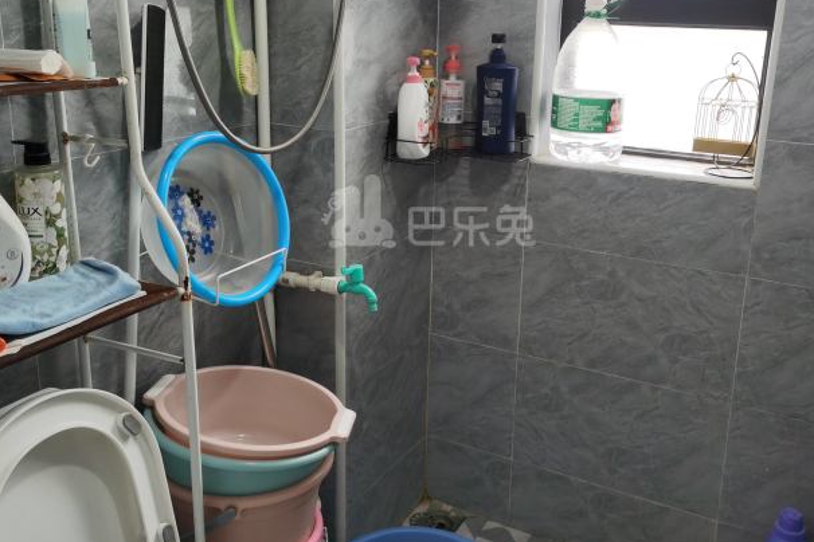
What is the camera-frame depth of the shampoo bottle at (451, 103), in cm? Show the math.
Edges: (453, 44), (451, 149)
Physical size parallel to the image plane ≈ 24.6 cm
Apparent size = sqrt((453 - 451)^2 + (149 - 44)^2) = 105 px
Focal length ≈ 840 px
Depth = focal length * physical size / apparent size = 840 * 24.6 / 105 = 196.8 cm
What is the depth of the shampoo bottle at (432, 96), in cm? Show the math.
Edges: (427, 49), (434, 147)
Physical size parallel to the image plane ≈ 23.3 cm
Apparent size = sqrt((434 - 427)^2 + (147 - 49)^2) = 98 px
Depth = focal length * physical size / apparent size = 840 * 23.3 / 98 = 199.7 cm
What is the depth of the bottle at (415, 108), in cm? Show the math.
Edges: (415, 56), (413, 160)
Physical size parallel to the image plane ≈ 23.1 cm
Apparent size = sqrt((415 - 413)^2 + (160 - 56)^2) = 104 px
Depth = focal length * physical size / apparent size = 840 * 23.1 / 104 = 186.6 cm
